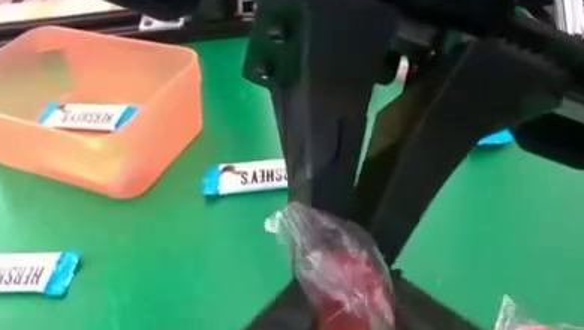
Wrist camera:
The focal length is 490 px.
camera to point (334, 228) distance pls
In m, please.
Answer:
Close to 0.109 m.
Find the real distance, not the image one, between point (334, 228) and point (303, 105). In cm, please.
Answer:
Just about 2.9 cm.
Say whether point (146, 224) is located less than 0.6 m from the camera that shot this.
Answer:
yes
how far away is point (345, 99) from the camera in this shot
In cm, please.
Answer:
I'd say 11.2 cm.
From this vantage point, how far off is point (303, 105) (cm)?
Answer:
I'd say 11.3 cm.
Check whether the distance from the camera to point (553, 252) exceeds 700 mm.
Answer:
no
